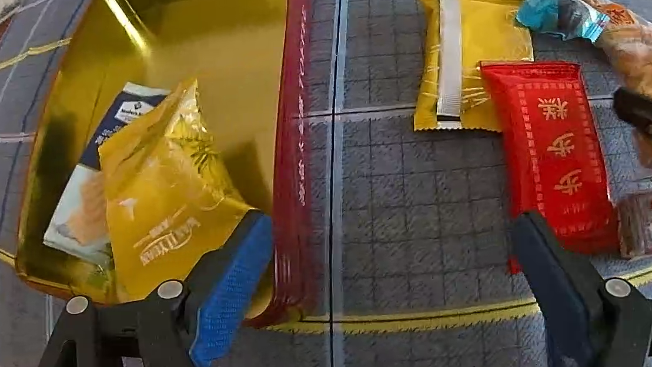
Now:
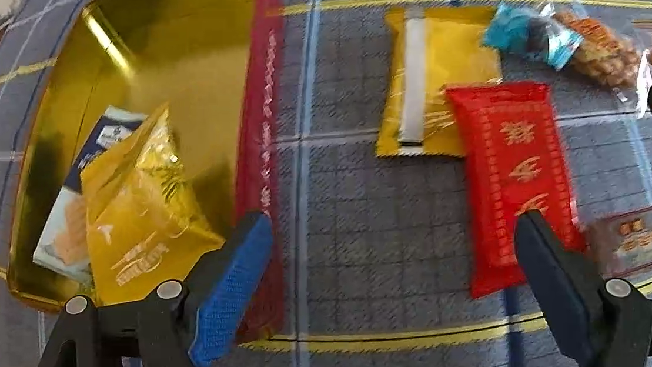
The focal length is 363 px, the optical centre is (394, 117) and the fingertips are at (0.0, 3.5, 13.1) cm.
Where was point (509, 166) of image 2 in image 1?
[546, 142]
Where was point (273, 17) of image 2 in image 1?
out of view
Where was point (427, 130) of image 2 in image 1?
[464, 105]
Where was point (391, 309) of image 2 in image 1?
[430, 285]
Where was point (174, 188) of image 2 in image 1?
[206, 159]
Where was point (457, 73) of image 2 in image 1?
[491, 51]
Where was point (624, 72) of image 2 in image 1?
[649, 55]
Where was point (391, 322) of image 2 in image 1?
[430, 299]
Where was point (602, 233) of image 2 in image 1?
[634, 208]
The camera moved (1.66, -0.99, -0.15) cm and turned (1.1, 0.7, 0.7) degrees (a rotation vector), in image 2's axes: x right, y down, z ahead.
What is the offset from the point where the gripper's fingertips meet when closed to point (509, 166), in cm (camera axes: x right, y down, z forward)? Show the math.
Same point in image 1: (546, 142)
Lens distortion: too large to triangulate
Depth ~ 16.8 cm
Right of the camera ~ 5.6 cm
Down from the camera ~ 2.4 cm
Offset = (right, down, depth) - fingertips = (5.6, 2.4, 16.8) - (0.0, 3.5, 13.1) = (5.6, -1.1, 3.7) cm
Between the fingers? no
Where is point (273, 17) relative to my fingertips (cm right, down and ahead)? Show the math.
Same point in image 1: out of view, so can't triangulate
Depth ~ 21.5 cm
Right of the camera ~ -7.6 cm
Down from the camera ~ -6.4 cm
Offset = (right, down, depth) - fingertips = (-7.6, -6.4, 21.5) - (0.0, 3.5, 13.1) = (-7.6, -9.9, 8.4) cm
Between the fingers? no
